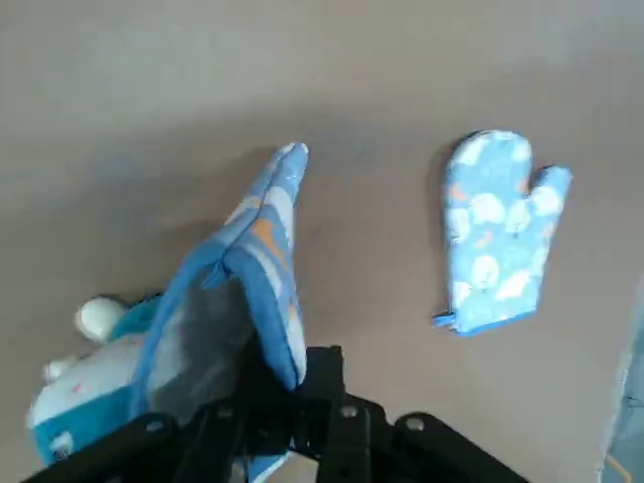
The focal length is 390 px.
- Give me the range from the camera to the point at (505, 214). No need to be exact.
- ~47 cm
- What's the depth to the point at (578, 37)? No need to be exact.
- ~43 cm
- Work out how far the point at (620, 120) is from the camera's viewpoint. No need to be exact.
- ~49 cm
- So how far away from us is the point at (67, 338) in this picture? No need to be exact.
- ~39 cm
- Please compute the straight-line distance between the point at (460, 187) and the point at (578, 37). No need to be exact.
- ~21 cm
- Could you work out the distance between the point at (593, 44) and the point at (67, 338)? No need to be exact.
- ~65 cm
